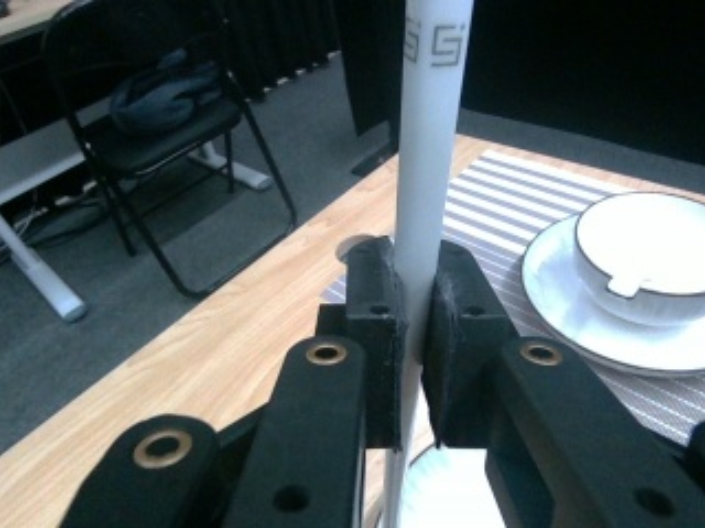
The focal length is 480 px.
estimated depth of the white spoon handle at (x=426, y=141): 7.4cm.
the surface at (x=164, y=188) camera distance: 189.0cm.
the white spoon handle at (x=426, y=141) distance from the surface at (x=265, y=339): 38.1cm.
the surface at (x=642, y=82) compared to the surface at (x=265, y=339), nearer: The surface at (x=265, y=339).
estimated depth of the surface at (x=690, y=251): 36.2cm.
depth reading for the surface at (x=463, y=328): 7.6cm.
